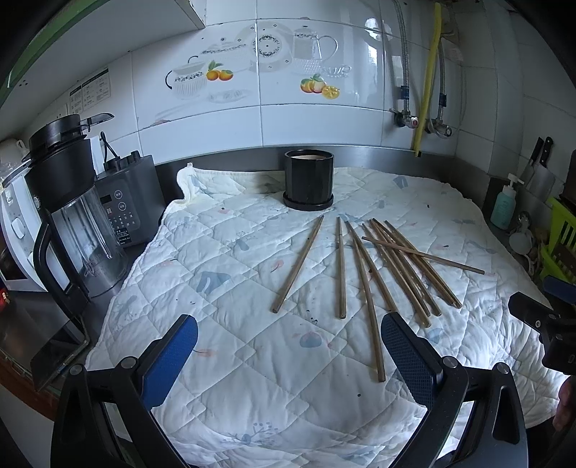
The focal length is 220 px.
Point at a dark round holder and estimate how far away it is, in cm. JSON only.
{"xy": [309, 169], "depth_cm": 40.4}
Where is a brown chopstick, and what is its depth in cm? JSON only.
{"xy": [377, 345], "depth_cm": 20.5}
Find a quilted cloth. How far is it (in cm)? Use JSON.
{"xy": [284, 389], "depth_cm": 17.6}
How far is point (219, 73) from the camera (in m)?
0.377
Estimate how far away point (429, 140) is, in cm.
52.7
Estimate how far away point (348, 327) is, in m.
0.228
